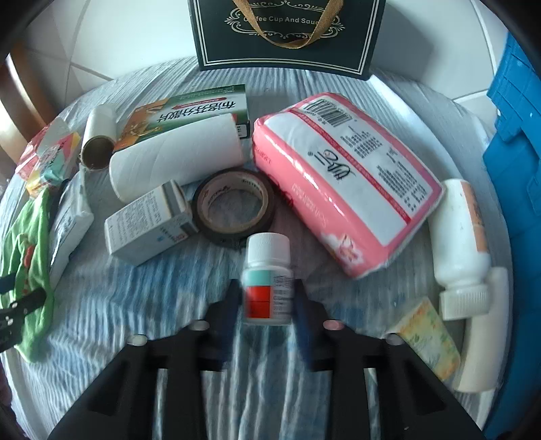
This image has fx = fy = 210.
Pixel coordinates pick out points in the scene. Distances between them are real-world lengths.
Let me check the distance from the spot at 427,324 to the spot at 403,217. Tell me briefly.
0.073 m
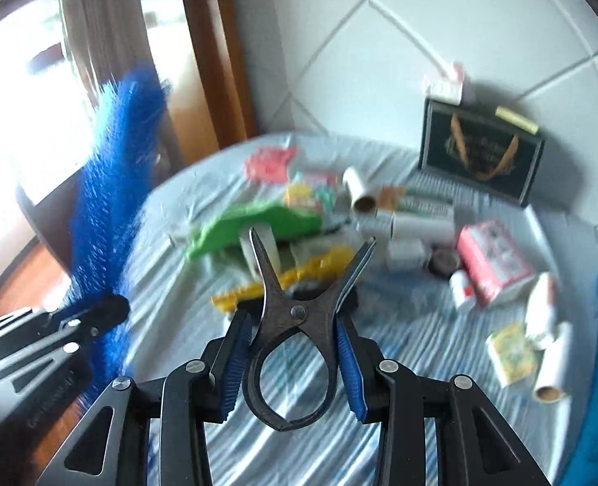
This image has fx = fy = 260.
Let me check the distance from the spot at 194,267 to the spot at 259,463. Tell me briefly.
0.322 m
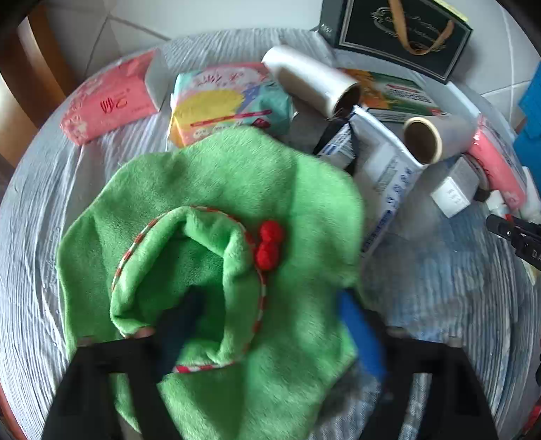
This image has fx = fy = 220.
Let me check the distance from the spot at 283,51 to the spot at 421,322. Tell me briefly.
0.256 m
